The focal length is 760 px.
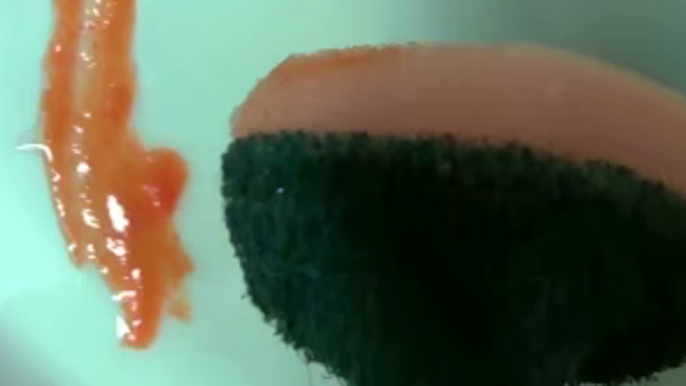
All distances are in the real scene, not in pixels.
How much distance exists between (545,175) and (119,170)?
95 millimetres

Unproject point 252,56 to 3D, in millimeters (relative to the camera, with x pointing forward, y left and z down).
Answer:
(139, 16, -25)

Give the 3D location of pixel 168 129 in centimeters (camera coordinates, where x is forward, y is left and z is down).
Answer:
(14.2, 3.1, -1.2)

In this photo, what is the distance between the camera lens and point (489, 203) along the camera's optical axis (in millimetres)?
67

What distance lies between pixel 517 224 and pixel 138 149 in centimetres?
9.2

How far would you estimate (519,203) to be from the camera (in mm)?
67

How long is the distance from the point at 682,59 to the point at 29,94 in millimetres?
125

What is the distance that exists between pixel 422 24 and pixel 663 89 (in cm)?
5.4

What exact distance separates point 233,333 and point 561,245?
101 millimetres

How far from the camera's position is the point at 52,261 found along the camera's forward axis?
14.8 cm

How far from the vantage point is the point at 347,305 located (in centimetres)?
7.2

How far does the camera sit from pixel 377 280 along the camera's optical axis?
7.0 cm

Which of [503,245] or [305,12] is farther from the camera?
[305,12]

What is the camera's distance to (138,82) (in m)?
0.139

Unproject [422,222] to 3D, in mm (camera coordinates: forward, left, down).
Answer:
(68, -7, 3)

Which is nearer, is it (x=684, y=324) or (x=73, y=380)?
(x=684, y=324)

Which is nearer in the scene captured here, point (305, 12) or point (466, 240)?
point (466, 240)

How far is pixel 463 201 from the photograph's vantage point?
0.067 meters

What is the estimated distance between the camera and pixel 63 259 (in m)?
0.148

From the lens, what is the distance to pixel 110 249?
14.9 cm
